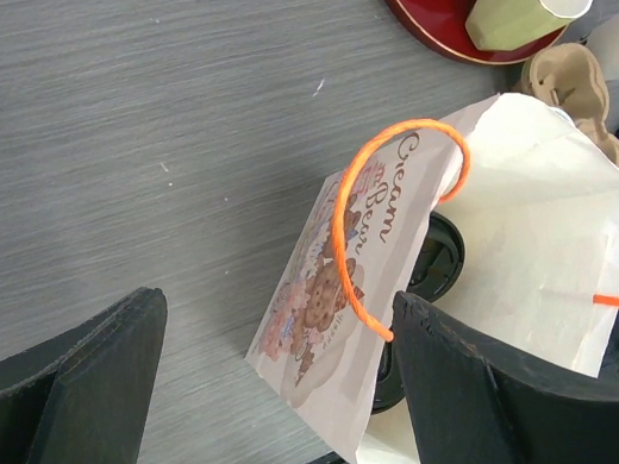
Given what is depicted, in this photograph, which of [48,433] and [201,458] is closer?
[48,433]

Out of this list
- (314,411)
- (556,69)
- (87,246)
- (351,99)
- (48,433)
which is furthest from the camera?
(556,69)

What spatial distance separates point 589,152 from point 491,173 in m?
0.061

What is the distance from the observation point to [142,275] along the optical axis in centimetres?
43.6

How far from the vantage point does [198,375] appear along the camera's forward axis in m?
0.447

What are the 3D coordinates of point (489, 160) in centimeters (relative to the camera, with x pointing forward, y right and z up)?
(30.0, 11.3, 4.5)

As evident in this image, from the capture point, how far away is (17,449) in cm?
6.4

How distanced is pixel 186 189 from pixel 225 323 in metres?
0.137

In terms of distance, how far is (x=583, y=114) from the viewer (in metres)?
0.575

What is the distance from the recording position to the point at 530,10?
47.7 centimetres

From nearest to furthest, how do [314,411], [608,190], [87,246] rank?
[314,411] → [608,190] → [87,246]

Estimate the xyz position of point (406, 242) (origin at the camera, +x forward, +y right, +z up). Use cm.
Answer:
(24.3, 5.0, -0.5)

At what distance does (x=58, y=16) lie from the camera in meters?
0.424

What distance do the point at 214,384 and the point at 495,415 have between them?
0.412 m

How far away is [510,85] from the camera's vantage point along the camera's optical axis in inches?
23.33

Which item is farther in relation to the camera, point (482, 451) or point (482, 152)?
point (482, 152)

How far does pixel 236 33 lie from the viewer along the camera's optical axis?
0.480m

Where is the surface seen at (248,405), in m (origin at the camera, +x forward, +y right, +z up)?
(0.462, -0.062, -0.173)

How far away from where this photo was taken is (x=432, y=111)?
55.3 cm

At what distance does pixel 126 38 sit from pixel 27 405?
0.453 metres

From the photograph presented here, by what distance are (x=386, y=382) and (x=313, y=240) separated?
0.132 m

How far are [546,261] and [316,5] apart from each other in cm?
36.2

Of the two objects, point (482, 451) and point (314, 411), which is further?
point (314, 411)
